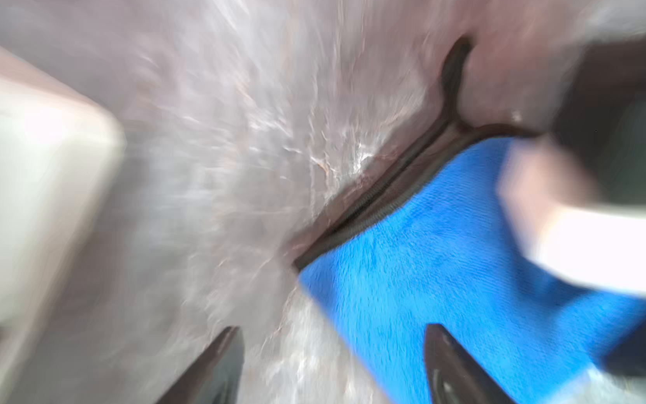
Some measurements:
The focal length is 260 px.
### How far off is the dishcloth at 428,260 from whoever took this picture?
The camera depth at the dishcloth at 428,260 is 16.6cm.

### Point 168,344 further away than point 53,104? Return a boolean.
true

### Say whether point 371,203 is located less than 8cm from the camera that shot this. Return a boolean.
false

